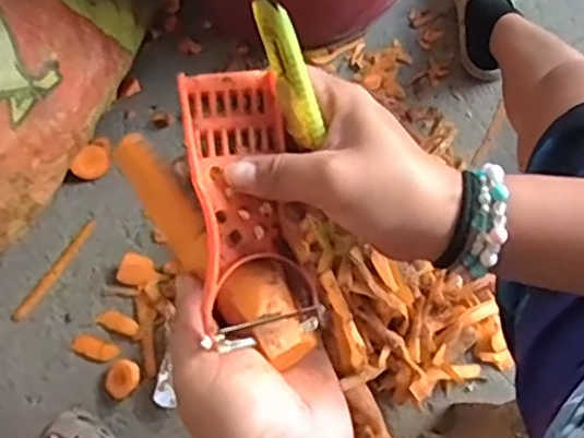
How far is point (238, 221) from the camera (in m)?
0.29
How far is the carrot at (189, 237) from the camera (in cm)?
30.6
